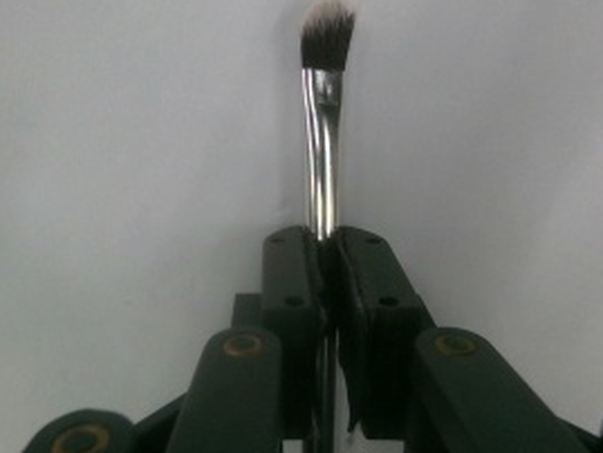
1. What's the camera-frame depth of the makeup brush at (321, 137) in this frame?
10.1cm
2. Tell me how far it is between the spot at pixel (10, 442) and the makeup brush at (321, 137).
9.7cm
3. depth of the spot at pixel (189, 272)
10.4cm
